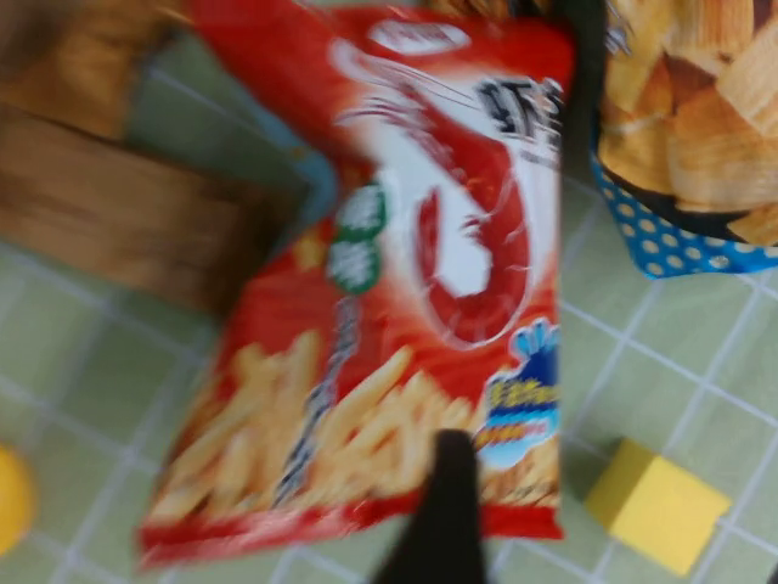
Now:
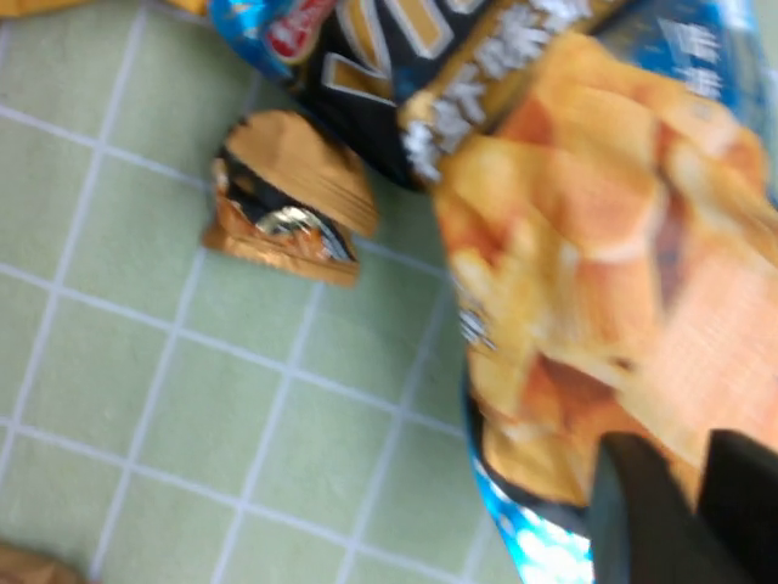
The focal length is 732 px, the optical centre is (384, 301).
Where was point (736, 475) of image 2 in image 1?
on the gripper
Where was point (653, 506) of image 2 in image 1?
on the gripper
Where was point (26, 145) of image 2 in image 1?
out of view
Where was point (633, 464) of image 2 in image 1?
on the gripper
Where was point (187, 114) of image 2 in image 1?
out of view
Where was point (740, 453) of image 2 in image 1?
on the gripper
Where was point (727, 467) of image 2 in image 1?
on the gripper
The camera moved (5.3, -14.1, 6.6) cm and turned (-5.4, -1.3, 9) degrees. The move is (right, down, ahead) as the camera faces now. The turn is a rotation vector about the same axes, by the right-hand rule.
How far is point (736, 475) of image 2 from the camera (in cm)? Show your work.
Same point in image 1: it moves with the camera, so can't triangulate
Estimated depth ≈ 10.1 cm
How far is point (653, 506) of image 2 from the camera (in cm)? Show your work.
Same point in image 1: it moves with the camera, so can't triangulate
Estimated depth ≈ 8.6 cm
